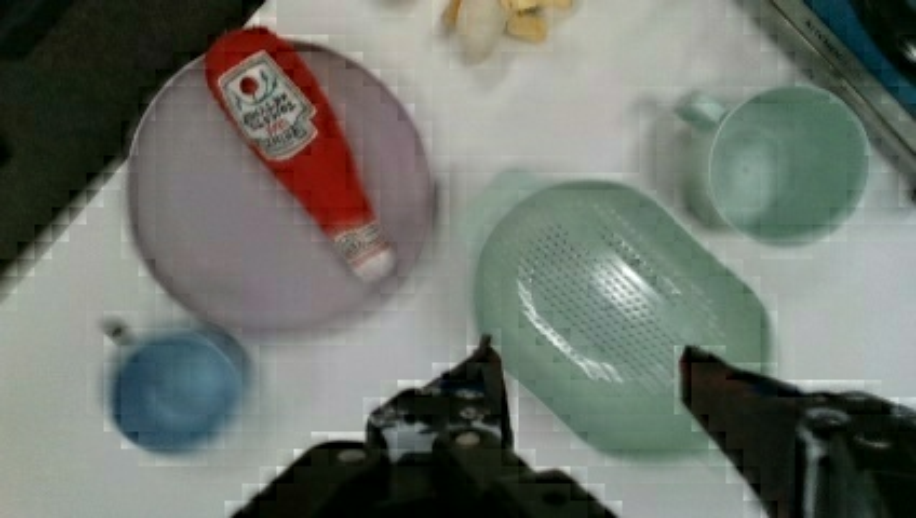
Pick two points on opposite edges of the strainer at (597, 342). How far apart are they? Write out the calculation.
Physical size ≈ 18.7 cm
Opposite edges: (543, 402), (693, 238)
Size in the image = √((693 - 543)² + (402 - 238)²) = 222 px
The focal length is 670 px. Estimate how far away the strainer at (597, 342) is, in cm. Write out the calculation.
Depth = focal length × physical size / size in the image = 670 × 18.7 / 222 = 56.4 cm
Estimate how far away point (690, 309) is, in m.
0.559
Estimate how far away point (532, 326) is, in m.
0.560
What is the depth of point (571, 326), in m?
0.560
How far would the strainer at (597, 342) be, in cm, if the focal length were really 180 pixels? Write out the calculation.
Depth = focal length × physical size / size in the image = 180 × 18.7 / 222 = 15.2 cm
